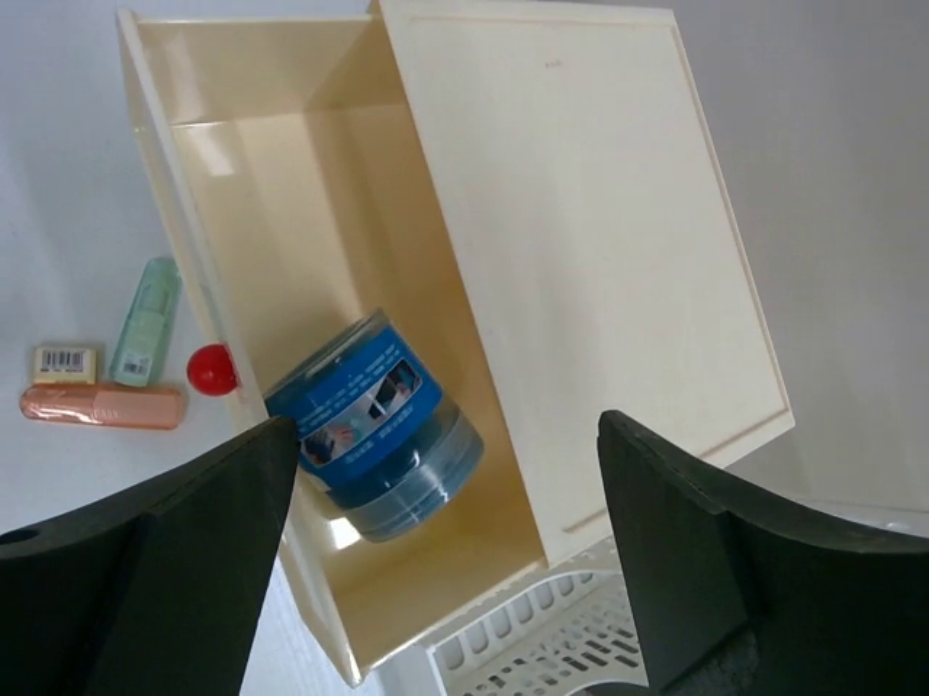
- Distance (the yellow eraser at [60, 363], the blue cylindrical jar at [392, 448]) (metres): 0.26
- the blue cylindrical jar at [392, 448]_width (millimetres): 71
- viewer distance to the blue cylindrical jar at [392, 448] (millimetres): 199
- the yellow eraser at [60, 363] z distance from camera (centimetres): 34
